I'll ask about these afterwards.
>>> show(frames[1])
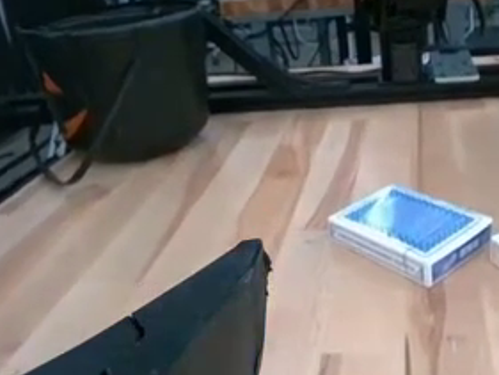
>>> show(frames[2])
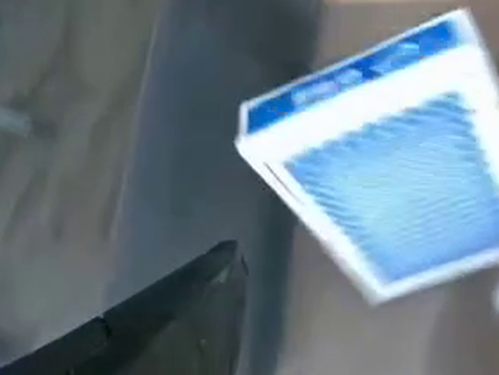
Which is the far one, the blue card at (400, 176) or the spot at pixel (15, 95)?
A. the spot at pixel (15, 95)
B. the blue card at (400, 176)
A. the spot at pixel (15, 95)

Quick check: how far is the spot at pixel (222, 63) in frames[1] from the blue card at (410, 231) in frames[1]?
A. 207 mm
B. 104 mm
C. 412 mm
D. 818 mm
C. 412 mm

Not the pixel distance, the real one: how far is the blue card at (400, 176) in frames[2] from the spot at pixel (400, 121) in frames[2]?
21 mm.

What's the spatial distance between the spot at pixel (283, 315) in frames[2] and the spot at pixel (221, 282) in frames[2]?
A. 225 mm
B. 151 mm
B. 151 mm

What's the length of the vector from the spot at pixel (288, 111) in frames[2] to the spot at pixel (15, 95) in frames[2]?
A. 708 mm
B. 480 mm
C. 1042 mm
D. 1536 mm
B. 480 mm

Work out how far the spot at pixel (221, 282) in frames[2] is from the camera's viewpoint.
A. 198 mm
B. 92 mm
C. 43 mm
B. 92 mm

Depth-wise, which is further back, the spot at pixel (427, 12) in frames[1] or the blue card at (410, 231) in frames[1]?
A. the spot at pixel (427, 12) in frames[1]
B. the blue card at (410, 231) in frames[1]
A. the spot at pixel (427, 12) in frames[1]

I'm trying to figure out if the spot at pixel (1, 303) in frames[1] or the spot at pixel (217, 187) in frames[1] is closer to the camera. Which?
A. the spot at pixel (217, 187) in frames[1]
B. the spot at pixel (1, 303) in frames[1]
B. the spot at pixel (1, 303) in frames[1]

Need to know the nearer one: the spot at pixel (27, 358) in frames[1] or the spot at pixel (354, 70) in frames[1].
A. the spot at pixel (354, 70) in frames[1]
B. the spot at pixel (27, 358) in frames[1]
B. the spot at pixel (27, 358) in frames[1]

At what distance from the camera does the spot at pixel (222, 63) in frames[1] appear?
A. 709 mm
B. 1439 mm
A. 709 mm

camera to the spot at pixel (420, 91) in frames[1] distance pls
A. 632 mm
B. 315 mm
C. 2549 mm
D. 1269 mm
A. 632 mm

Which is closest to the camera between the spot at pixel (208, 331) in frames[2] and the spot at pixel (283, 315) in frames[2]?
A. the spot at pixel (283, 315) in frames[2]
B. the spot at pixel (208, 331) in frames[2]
B. the spot at pixel (208, 331) in frames[2]

